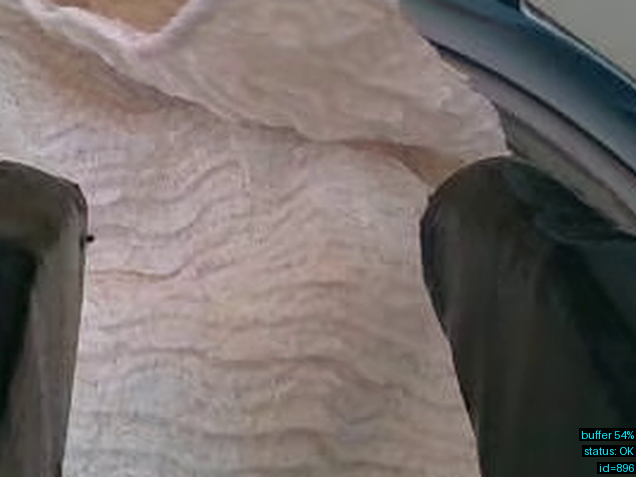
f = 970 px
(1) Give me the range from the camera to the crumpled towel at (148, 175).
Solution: 5.3 inches
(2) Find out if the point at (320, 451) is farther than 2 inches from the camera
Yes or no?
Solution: yes
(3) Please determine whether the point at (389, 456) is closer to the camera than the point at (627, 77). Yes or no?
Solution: yes
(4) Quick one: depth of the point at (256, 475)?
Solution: 4.9 inches
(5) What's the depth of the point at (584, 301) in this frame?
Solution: 2.9 inches
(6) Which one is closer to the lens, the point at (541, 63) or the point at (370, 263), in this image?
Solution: the point at (370, 263)
